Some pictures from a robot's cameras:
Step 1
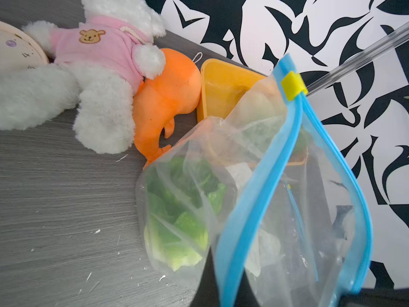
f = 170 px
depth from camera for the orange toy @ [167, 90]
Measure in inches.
12.5
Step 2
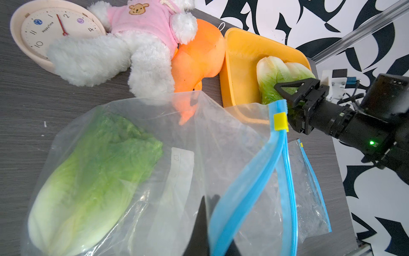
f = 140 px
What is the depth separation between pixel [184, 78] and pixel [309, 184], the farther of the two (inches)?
6.6
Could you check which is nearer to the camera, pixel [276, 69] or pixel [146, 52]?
pixel [146, 52]
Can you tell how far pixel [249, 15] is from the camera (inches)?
19.3
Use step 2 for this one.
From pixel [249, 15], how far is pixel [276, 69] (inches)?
9.1
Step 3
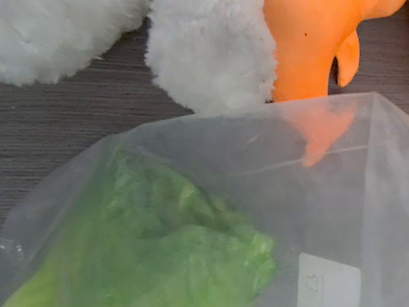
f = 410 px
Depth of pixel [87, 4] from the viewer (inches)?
11.1
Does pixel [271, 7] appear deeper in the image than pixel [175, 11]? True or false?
True.
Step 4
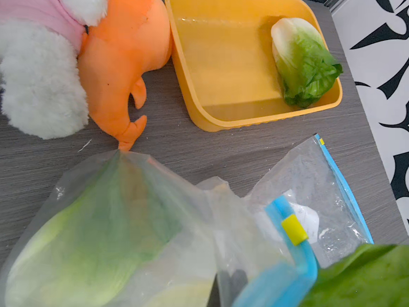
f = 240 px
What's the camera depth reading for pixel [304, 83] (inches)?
16.6
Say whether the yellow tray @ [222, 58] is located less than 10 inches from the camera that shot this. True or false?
False.
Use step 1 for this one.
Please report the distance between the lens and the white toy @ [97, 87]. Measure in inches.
9.9
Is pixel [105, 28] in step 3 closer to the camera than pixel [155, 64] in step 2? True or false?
False.
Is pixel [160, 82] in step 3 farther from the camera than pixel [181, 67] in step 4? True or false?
False.
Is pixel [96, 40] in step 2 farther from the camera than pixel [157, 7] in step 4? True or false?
False.
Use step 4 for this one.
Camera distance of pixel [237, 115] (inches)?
17.4
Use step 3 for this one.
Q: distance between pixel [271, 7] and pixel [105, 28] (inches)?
4.1
